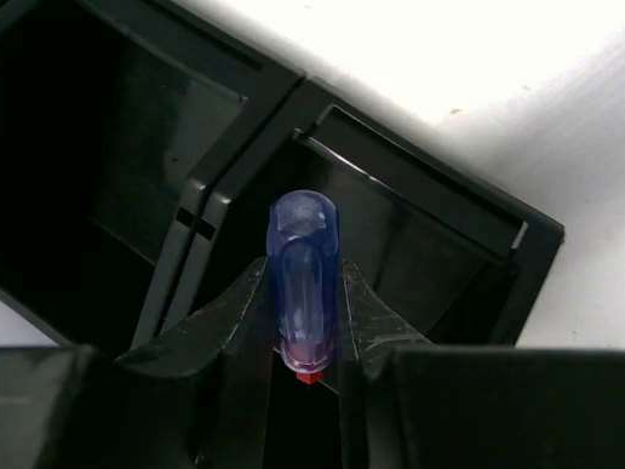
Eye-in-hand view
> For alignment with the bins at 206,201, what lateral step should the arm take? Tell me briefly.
Just about 3.9 centimetres to the left.
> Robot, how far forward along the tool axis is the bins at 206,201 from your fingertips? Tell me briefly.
Estimated 3.5 centimetres.
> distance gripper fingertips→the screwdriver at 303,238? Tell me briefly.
About 2.2 centimetres.
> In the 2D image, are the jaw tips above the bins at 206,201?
No.
